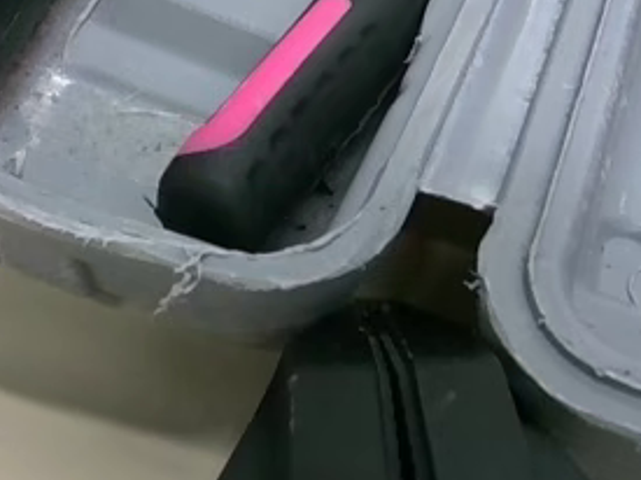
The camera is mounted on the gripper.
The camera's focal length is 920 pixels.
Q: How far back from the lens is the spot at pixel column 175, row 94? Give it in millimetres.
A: The depth is 104 mm.
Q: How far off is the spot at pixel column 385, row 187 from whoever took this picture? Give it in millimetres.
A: Around 87 mm.
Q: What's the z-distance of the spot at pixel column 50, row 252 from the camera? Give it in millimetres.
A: 86 mm or so.
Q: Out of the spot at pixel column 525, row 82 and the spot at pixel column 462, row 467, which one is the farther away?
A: The spot at pixel column 525, row 82 is deeper.
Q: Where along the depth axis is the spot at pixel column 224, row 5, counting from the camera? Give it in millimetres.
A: Approximately 108 mm.
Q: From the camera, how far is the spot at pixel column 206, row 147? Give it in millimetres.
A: Roughly 88 mm.
